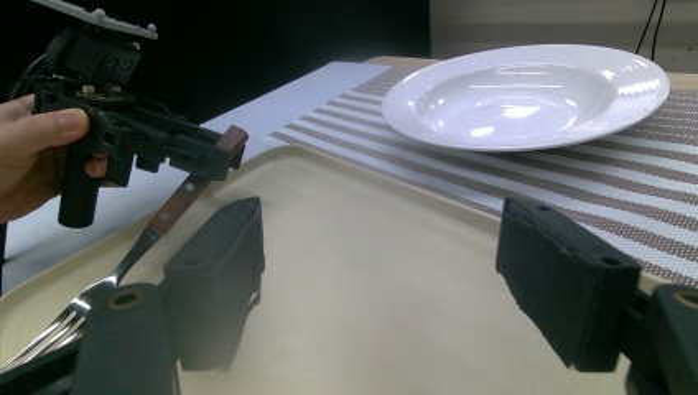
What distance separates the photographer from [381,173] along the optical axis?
29.5 cm

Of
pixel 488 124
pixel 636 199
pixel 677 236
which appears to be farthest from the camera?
pixel 488 124

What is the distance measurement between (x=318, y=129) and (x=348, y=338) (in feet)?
0.87

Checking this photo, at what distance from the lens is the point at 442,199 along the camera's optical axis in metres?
0.23

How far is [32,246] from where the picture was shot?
0.32 metres

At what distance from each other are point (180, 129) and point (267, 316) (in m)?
0.17

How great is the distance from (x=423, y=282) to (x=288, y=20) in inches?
31.14

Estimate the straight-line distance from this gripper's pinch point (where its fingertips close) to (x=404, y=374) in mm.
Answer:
84

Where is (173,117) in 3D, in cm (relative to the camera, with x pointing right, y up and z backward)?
(-14.0, 6.5, -28.8)

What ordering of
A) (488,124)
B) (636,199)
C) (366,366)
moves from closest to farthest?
(366,366) < (636,199) < (488,124)

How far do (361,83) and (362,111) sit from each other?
9.7cm

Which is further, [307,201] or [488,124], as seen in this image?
[488,124]

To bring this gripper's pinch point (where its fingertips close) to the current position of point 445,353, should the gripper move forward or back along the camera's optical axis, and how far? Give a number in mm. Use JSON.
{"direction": "forward", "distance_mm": 48}

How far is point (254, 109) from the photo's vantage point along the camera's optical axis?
1.629ft

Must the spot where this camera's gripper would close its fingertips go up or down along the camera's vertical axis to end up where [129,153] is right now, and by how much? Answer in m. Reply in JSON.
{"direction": "up", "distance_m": 0.037}

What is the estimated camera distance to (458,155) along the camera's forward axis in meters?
0.29

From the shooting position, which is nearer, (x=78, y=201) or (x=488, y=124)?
(x=78, y=201)

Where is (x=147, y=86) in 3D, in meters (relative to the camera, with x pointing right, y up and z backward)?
(-0.358, 0.201, -0.635)

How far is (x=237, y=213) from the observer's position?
88mm

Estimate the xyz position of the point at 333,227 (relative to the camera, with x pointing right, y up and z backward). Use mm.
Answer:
(-10, -20, -248)

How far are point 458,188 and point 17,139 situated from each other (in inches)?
11.28

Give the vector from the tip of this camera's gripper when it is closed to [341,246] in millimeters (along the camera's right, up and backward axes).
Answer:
(-13, -23, -120)

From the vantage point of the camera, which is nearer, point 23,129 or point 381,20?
point 23,129

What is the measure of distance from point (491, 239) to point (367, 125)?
203mm

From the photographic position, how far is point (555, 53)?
0.34m

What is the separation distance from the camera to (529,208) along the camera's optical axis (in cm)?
8.9

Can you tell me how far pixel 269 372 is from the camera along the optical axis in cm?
17.1
